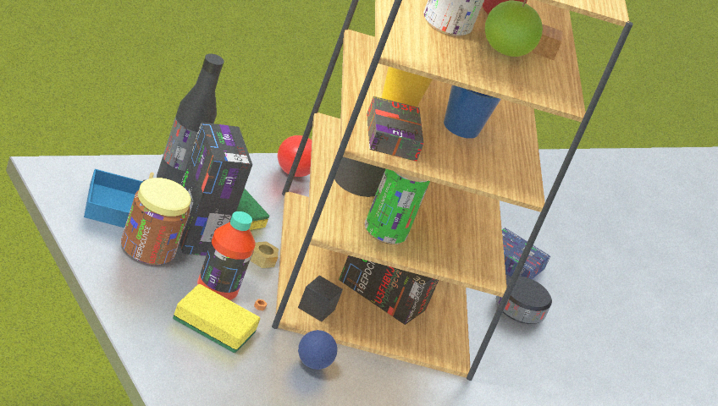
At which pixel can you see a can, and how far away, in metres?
(394,206), 2.959 metres

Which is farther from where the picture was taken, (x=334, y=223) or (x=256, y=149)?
(x=256, y=149)

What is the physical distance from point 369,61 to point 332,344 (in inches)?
17.54

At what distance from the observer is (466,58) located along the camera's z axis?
9.379ft

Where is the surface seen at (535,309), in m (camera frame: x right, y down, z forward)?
(0.277, 0.167, 3.227)

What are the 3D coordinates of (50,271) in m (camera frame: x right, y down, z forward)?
(-0.607, 0.134, 4.043)

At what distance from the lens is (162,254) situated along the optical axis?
3044mm

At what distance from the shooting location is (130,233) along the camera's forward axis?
9.964 ft

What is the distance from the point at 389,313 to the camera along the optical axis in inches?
123.29

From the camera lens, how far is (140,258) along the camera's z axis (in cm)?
304.3

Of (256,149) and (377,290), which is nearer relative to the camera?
(377,290)

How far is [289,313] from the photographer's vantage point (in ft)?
10.021

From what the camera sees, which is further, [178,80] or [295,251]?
[178,80]

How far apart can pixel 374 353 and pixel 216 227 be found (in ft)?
0.997

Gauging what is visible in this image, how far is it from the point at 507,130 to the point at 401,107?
198 mm

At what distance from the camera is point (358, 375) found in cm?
299.8

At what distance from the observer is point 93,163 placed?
322.5cm

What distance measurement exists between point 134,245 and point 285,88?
1912mm

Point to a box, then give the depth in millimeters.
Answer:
(213, 183), 3039 millimeters
